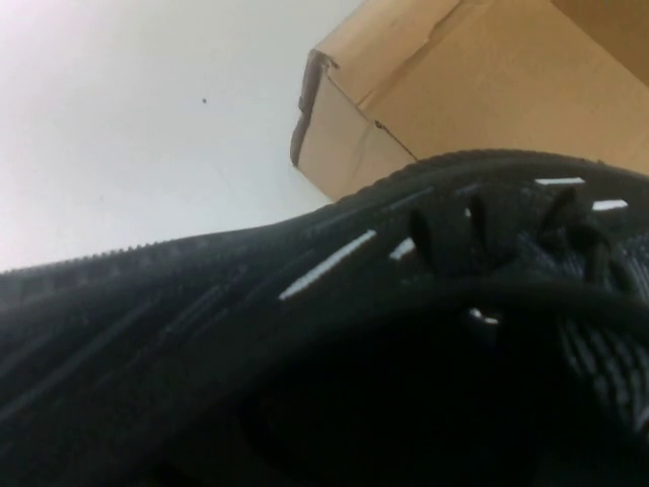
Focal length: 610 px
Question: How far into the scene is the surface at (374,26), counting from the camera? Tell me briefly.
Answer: Along the camera's viewing axis, the surface at (374,26) is 25.9 centimeters out.

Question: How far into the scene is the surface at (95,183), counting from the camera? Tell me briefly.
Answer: Along the camera's viewing axis, the surface at (95,183) is 35.9 centimeters out.

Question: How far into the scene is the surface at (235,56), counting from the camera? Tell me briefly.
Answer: Along the camera's viewing axis, the surface at (235,56) is 38.5 centimeters out.

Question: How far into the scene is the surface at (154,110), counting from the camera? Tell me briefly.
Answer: Along the camera's viewing axis, the surface at (154,110) is 37.2 centimeters out.

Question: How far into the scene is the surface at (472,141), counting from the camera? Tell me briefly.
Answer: Along the camera's viewing axis, the surface at (472,141) is 38.8 centimeters out.

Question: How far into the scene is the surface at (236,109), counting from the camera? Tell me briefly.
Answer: Along the camera's viewing axis, the surface at (236,109) is 37.8 centimeters out.

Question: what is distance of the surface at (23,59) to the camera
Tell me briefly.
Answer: Relative to the camera, the surface at (23,59) sits at a depth of 37.0 centimeters.

